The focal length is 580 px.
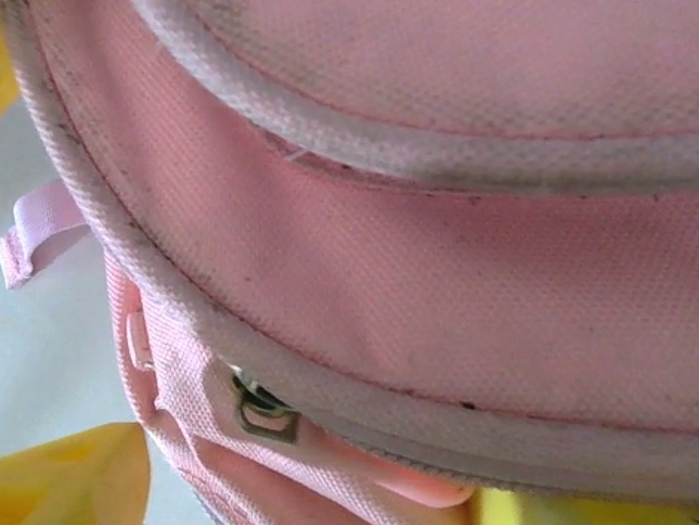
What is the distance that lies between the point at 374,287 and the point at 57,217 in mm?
219

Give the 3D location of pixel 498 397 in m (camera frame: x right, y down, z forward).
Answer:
(0.016, 0.014, 0.064)

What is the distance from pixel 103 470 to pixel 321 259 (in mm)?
40

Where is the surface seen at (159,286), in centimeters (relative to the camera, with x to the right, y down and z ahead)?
(-2.2, 0.3, 6.6)

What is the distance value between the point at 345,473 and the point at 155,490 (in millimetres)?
164

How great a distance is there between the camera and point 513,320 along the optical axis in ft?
0.213

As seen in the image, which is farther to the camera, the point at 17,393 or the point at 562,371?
the point at 17,393

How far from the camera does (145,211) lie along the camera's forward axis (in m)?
0.068

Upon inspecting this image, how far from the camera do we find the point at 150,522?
0.715 feet

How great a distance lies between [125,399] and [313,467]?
0.168 meters

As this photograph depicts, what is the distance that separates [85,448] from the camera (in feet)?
0.261

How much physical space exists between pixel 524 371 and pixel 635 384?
0.011 metres

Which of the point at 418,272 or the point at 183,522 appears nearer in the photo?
the point at 418,272

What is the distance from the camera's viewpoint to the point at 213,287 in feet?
0.218

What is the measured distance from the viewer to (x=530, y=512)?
0.232ft

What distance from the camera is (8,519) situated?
70 millimetres

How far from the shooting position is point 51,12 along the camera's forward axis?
0.076 metres

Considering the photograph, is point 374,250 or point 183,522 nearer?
point 374,250

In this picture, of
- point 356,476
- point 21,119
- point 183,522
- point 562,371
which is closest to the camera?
point 562,371

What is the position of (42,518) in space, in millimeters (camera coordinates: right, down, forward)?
(-34, 28, 62)

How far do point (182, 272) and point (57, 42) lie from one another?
0.038m

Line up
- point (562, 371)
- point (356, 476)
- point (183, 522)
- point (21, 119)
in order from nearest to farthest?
1. point (562, 371)
2. point (356, 476)
3. point (183, 522)
4. point (21, 119)

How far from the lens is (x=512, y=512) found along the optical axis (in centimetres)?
7.4
